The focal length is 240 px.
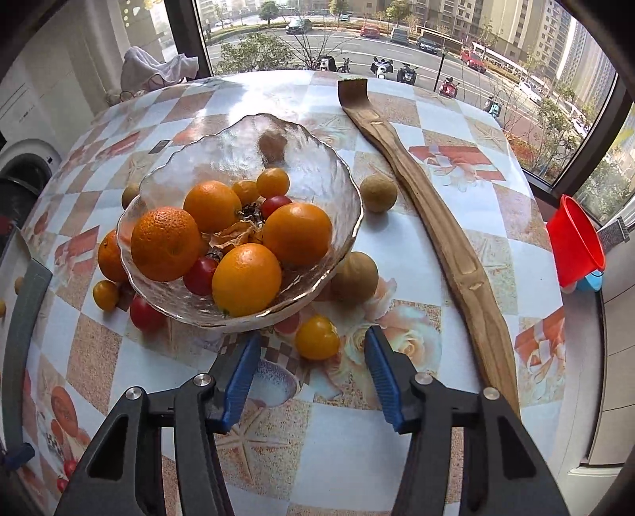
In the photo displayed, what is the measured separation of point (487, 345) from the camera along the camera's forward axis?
10.7 centimetres

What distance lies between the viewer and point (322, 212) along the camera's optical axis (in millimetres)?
119

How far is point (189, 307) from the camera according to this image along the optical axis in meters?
0.112

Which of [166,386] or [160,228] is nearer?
[160,228]

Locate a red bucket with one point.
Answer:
[576,242]

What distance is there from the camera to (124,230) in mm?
101

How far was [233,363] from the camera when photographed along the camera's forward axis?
0.084 metres

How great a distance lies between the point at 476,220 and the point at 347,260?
0.119m

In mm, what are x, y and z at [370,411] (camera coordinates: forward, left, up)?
(109, -31, -73)

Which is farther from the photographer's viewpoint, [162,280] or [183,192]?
[183,192]

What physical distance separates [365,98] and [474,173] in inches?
5.60

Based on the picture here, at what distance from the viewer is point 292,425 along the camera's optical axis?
107 millimetres

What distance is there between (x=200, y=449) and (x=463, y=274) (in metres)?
0.151

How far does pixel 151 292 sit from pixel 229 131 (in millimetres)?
108

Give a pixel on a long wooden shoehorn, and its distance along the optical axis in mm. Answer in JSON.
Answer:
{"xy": [445, 238], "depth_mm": 138}

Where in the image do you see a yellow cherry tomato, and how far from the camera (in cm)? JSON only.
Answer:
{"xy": [318, 337], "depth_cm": 11.0}

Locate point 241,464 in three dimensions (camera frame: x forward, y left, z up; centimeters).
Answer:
(9.7, 3.8, -10.4)

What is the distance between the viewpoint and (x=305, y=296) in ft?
0.304

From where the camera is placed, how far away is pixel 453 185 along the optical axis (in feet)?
0.558

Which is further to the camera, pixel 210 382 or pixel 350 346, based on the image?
pixel 350 346
